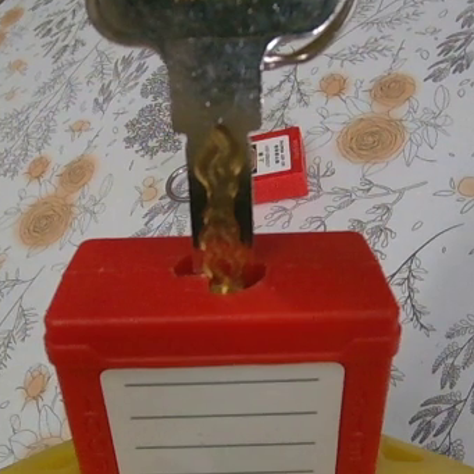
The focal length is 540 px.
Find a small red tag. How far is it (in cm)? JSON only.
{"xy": [278, 154], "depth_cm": 31.1}
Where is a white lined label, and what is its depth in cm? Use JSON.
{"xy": [227, 449], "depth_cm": 6.4}
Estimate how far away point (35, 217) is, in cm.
37.8
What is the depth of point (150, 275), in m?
0.064
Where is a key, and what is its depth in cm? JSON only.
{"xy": [210, 39], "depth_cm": 5.6}
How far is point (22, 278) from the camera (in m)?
0.351
